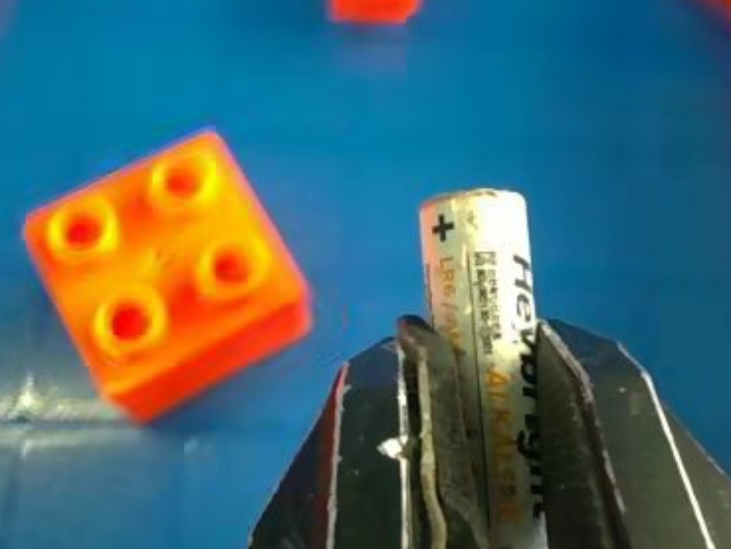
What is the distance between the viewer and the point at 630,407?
74 millimetres

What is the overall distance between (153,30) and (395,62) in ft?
0.164

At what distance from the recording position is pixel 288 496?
68mm

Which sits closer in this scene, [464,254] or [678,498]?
[678,498]

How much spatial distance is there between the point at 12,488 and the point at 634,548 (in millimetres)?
103

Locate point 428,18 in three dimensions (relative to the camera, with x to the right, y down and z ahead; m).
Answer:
(0.013, -0.054, 0.163)

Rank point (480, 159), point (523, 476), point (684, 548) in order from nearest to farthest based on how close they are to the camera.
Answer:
point (684, 548), point (523, 476), point (480, 159)

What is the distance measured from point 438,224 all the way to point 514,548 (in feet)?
0.127

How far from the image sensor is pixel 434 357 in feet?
0.288

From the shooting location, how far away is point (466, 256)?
0.094 m

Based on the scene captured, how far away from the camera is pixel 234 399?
0.131 metres

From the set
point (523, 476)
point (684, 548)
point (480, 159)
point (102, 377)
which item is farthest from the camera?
point (480, 159)

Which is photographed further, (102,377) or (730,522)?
(102,377)

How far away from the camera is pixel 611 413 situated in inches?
2.86

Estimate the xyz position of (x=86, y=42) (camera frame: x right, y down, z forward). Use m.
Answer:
(-0.057, -0.047, 0.159)

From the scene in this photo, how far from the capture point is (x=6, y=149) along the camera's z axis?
149mm

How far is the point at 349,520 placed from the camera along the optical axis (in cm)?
6.3

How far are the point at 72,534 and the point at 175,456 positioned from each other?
0.063ft

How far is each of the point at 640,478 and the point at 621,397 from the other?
12 millimetres

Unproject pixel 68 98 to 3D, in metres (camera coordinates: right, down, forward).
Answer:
(-0.058, -0.034, 0.154)

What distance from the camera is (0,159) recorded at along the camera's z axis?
0.487ft
